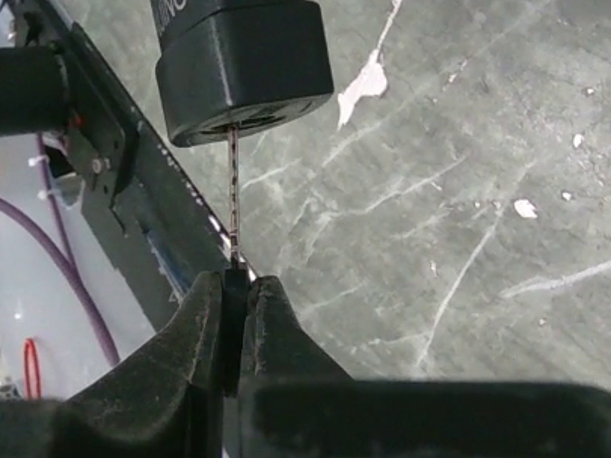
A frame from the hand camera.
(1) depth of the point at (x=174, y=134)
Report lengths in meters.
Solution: 0.122
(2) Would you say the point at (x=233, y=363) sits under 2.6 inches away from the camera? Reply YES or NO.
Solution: NO
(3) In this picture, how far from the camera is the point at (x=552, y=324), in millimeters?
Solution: 221
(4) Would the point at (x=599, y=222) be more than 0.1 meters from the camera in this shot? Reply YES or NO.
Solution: YES
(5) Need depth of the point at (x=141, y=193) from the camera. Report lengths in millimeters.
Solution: 426
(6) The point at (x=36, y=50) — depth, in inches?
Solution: 17.4
